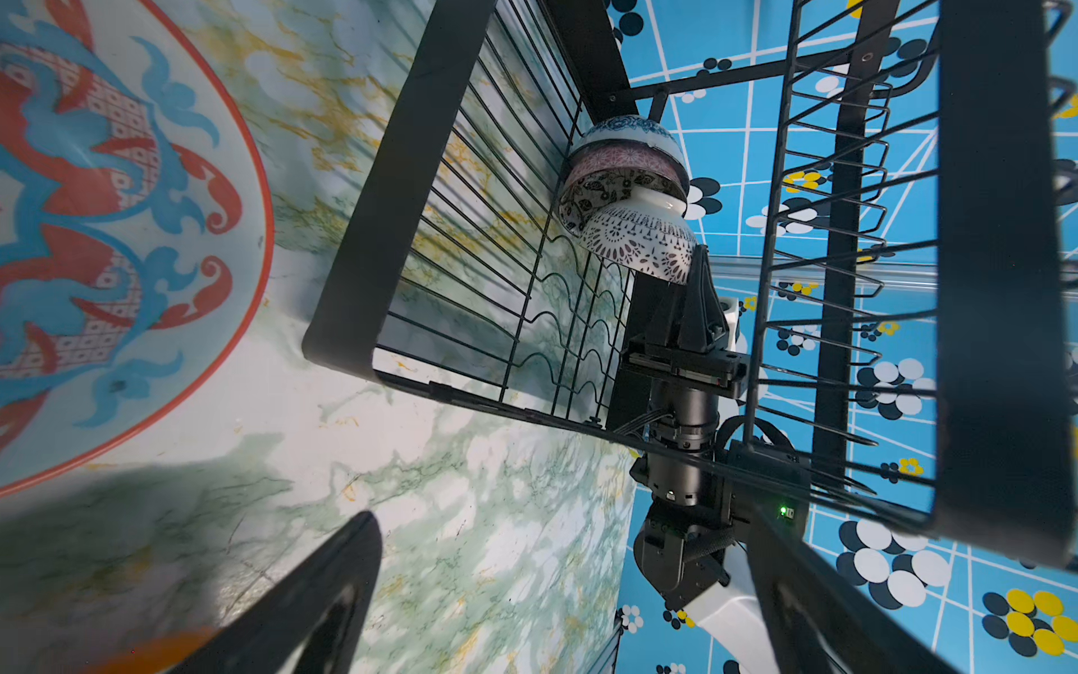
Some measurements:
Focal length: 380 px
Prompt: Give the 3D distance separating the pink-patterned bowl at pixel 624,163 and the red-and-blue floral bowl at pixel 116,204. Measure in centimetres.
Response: The distance is about 28.5 centimetres.

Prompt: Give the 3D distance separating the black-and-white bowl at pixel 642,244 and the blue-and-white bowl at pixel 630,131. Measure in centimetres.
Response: The distance is about 9.4 centimetres.

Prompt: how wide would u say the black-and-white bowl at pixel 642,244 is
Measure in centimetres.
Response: Around 8.8 centimetres, I'd say.

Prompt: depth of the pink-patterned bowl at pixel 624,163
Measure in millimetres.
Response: Its depth is about 309 millimetres.

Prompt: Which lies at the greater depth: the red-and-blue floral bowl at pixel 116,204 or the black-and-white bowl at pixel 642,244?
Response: The black-and-white bowl sits farther back.

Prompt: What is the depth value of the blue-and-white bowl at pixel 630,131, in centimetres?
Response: About 31.9 centimetres from the camera.

